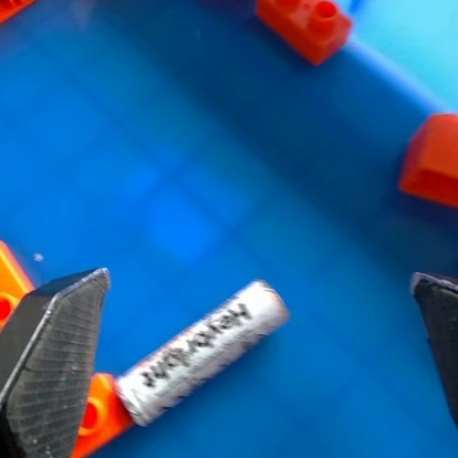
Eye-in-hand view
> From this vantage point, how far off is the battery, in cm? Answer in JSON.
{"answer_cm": 10.9}
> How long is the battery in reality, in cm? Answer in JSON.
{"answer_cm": 4.7}
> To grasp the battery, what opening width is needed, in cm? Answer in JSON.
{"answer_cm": 1.3}
